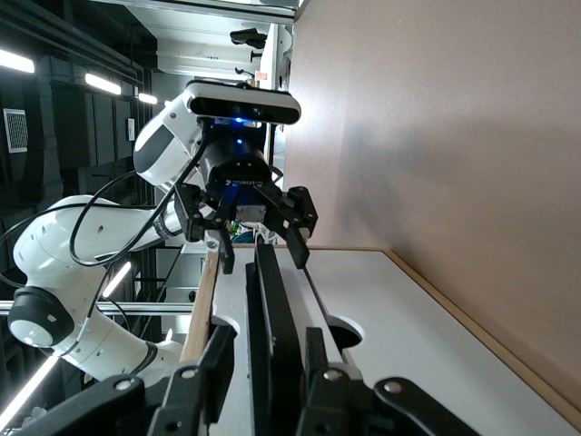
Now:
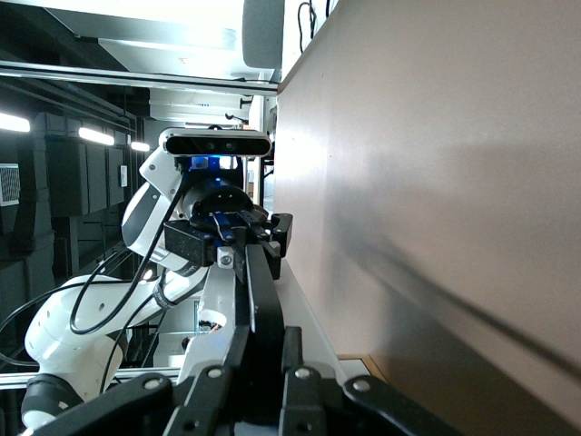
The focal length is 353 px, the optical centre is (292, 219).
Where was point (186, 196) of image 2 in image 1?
moved
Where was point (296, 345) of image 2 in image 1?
on the gripper
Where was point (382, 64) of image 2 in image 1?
out of view
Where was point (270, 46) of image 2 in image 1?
out of view
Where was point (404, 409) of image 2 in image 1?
on the gripper
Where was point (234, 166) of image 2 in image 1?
moved
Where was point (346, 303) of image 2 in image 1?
[365, 206]
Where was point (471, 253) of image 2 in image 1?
[533, 78]
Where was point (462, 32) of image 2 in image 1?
out of view
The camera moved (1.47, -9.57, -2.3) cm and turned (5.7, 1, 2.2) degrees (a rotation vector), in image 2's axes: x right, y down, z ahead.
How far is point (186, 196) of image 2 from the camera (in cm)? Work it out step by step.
Same point in image 1: it moved, so can't triangulate
Estimated depth ≈ 33.7 cm
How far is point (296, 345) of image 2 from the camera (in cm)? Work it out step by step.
Same point in image 1: it moves with the camera, so can't triangulate
Estimated depth ≈ 14.0 cm
